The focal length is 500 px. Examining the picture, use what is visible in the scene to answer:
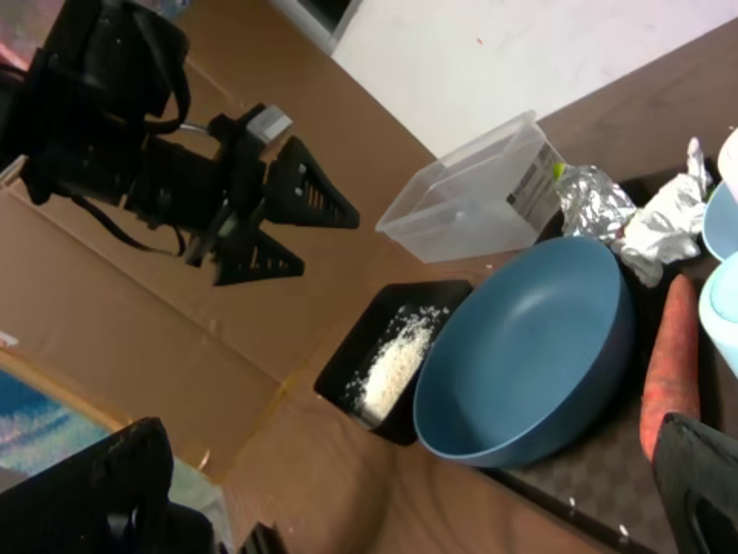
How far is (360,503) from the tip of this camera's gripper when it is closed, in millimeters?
439

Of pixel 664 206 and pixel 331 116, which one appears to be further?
pixel 331 116

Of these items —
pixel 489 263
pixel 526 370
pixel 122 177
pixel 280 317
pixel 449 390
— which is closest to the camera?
pixel 122 177

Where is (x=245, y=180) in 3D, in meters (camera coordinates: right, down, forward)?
(-0.085, -0.067, 0.352)

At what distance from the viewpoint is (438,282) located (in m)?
0.660

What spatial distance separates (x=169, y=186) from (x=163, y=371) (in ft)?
2.225

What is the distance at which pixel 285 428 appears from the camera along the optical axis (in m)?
0.837

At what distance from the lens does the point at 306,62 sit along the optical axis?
1054 mm

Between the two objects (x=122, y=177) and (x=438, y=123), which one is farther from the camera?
(x=438, y=123)

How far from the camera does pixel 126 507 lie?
8.6cm

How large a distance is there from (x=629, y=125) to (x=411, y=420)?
1.355ft

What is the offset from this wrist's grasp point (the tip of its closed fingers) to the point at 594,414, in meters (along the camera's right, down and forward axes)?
(0.133, 0.051, 0.204)

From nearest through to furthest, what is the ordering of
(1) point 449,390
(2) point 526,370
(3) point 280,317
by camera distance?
(2) point 526,370
(1) point 449,390
(3) point 280,317

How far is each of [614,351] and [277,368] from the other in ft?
2.591

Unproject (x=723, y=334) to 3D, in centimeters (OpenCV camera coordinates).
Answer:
(13.9, 2.3, 18.6)

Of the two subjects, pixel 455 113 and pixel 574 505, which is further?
pixel 455 113

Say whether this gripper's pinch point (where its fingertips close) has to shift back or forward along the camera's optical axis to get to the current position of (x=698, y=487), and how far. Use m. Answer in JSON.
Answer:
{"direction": "back", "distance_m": 0.018}

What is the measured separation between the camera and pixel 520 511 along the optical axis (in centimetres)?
32.3

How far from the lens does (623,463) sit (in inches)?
10.99

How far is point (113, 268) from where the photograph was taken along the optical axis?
910 mm

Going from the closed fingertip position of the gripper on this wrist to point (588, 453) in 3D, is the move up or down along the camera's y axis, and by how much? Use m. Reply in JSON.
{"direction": "down", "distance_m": 0.076}

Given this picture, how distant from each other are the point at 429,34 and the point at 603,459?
758mm

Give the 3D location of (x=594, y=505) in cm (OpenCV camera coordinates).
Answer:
(13.0, 13.1, 27.8)

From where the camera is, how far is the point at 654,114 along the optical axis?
0.522 metres

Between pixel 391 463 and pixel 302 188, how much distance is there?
29.1cm

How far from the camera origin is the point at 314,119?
41.49 inches

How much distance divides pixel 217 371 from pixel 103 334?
0.668 ft
